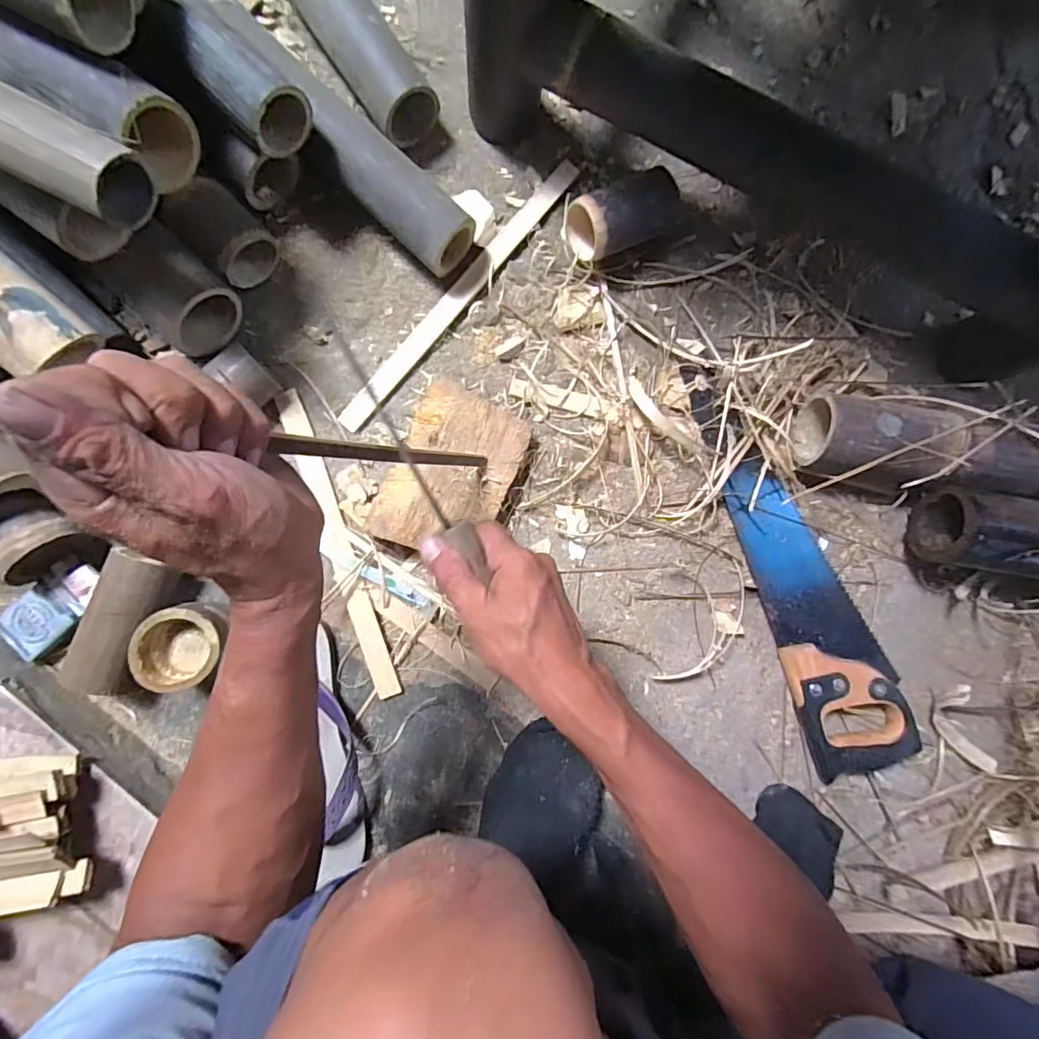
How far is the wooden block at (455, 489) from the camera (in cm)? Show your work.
Edge pixels: (485, 398), (414, 550)
Actual size ≈ 16.8 cm
Size in pixels = √((485 - 414)² + (550 - 398)²) = 168 px
Focal length ≈ 520 px
Distance from the camera = focal length × actual size / size in pixels = 520 × 16.8 / 168 = 52.0 cm
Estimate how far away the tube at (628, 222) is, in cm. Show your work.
Edge pixels: (565, 242), (679, 192)
Actual size ≈ 12.8 cm
Size in pixels = √((679 - 565)² + (242 - 192)²) = 124 px
Distance from the camera = focal length × actual size / size in pixels = 520 × 12.8 / 124 = 53.7 cm
